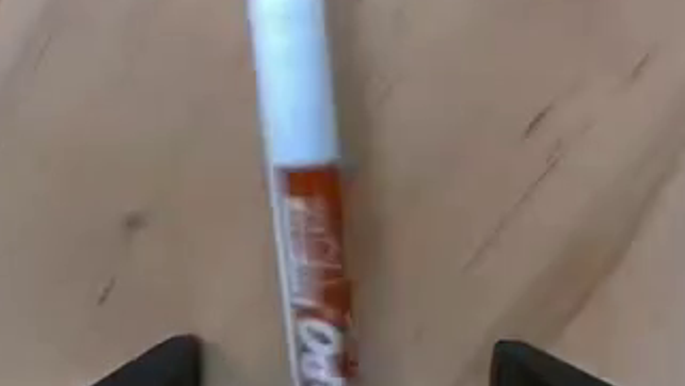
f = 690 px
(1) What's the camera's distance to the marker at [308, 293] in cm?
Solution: 9.7 centimetres
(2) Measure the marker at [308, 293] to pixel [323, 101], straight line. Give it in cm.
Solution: 2.7 centimetres
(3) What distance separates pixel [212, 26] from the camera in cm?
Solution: 9.8 centimetres
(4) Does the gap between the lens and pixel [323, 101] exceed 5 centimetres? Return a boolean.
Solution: true
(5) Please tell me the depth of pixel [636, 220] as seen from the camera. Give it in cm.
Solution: 11.4 centimetres
